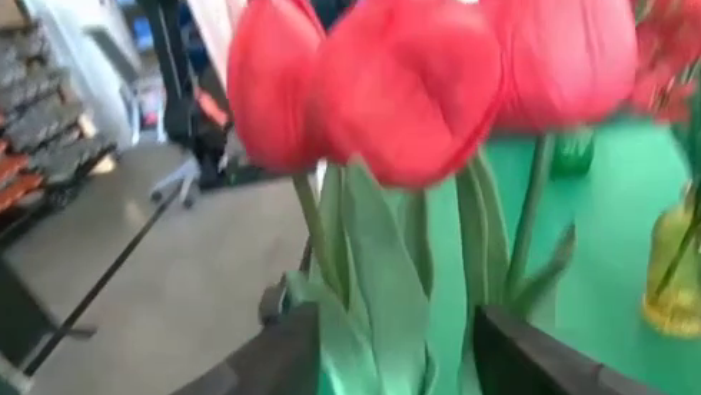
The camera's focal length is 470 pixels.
Question: Direction check: does moving the yellow vase located at (700, 239) to the long green leaf located at (382, 262) mean going left or right in the image?
Answer: Left.

Question: To bring the broad green leaf located at (346, 355) to the yellow vase located at (700, 239), is the motion to the right or to the left in the image?
Answer: Right.

Question: To get the broad green leaf located at (346, 355) onto the long green leaf located at (382, 262), is the required image direction down or up?
Answer: Up.

Question: In this photo, would you say the yellow vase located at (700, 239) is down or up from the broad green leaf located at (346, 355)?
Answer: Up.

